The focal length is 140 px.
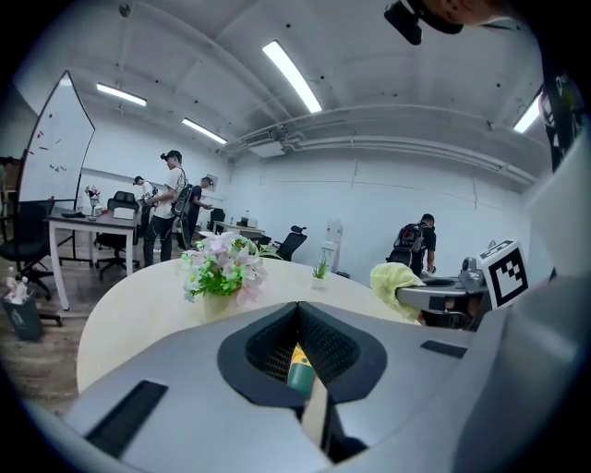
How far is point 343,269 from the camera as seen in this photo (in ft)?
8.941

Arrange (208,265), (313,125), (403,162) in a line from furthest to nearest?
(313,125) > (403,162) > (208,265)

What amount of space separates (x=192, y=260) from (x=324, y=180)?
3308 millimetres

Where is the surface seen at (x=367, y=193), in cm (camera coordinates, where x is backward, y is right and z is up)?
(-263.8, 148.8, 87.1)

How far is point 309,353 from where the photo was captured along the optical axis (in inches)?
3.39

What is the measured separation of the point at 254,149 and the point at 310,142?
1.764 m

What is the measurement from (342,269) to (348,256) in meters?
0.298

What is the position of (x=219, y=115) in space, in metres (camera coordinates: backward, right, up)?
(-2.771, -2.007, 3.191)

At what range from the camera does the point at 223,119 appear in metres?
2.922

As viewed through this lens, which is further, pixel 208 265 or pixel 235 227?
pixel 235 227

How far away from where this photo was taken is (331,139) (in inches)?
99.13

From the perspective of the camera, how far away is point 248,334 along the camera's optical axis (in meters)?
0.062

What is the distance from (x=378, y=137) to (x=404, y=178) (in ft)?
3.224

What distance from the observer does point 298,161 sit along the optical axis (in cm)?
351.4

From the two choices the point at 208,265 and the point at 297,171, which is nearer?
the point at 208,265

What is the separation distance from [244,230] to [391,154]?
3.805 metres

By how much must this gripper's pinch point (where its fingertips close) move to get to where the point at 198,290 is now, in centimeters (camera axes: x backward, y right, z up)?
(-9.1, -17.2, -4.0)

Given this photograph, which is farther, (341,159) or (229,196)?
(229,196)

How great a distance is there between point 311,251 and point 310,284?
2493 millimetres

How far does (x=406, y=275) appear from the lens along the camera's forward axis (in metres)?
0.182

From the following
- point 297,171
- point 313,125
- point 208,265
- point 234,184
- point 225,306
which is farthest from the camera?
point 234,184

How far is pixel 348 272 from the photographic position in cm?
267.4

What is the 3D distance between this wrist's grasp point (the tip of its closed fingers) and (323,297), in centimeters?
45.3

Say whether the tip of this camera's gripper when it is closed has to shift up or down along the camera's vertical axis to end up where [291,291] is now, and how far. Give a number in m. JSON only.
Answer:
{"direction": "down", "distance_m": 0.160}

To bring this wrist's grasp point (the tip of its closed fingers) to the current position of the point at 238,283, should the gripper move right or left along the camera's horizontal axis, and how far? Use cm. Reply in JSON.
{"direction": "left", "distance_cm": 10.8}

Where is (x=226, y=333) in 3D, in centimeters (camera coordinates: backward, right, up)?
(-6.2, -3.6, -5.2)

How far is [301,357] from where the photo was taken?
8.33 inches
